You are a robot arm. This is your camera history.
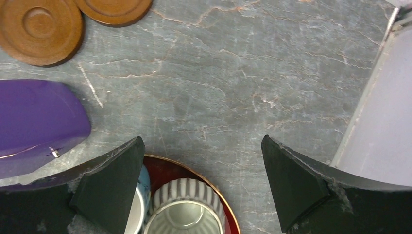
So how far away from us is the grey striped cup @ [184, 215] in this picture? Roughly 29.5 centimetres
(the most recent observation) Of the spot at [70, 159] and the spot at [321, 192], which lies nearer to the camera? The spot at [321, 192]
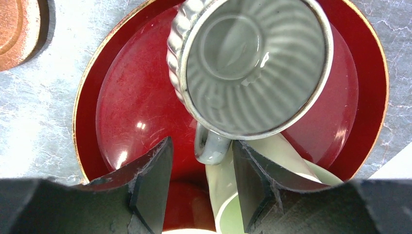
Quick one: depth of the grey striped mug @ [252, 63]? Roughly 14.9 centimetres
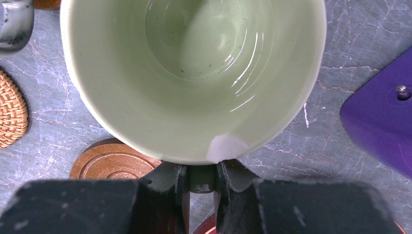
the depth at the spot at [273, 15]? Roughly 11.1 centimetres
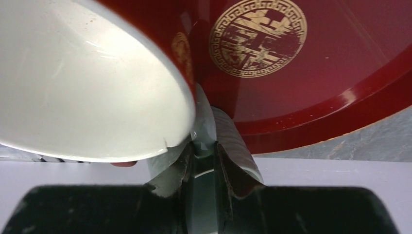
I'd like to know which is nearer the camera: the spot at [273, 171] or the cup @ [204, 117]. The cup @ [204, 117]
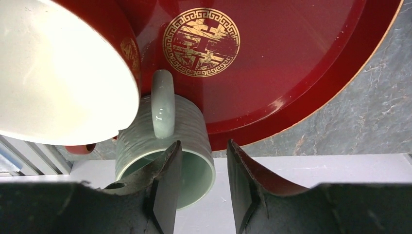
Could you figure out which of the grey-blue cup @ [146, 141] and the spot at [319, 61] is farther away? The spot at [319, 61]
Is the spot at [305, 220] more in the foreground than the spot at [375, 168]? Yes
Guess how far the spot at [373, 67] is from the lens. Roughly 23.1 centimetres
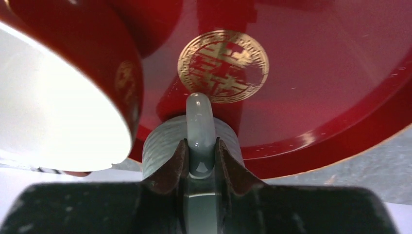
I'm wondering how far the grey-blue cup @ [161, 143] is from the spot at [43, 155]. Roughly 8.2 centimetres
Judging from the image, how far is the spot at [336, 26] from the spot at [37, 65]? Roughly 18.6 centimetres
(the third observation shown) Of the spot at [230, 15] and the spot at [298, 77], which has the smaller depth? The spot at [298, 77]
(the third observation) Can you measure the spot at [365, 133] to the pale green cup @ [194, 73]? Roughly 15.7 centimetres
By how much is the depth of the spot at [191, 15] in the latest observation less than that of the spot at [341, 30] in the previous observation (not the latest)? 5.3 centimetres
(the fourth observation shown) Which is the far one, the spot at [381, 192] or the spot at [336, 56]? The spot at [381, 192]
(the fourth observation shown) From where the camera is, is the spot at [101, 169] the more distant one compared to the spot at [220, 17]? Yes
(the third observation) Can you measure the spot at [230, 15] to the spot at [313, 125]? Roughly 13.6 centimetres
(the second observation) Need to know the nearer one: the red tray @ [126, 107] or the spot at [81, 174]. The red tray @ [126, 107]
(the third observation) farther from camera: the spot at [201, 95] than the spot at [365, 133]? No
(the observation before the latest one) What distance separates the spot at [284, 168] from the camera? Roughly 40.2 centimetres
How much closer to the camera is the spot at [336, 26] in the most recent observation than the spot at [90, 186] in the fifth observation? 23.1 centimetres
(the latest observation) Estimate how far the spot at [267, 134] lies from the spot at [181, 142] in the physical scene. Roughly 13.0 centimetres
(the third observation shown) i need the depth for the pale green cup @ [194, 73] Roughly 15.9 centimetres
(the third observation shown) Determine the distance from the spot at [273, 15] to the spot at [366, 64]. Roughly 13.4 centimetres
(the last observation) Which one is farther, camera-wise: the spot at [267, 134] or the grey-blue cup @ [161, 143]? The spot at [267, 134]
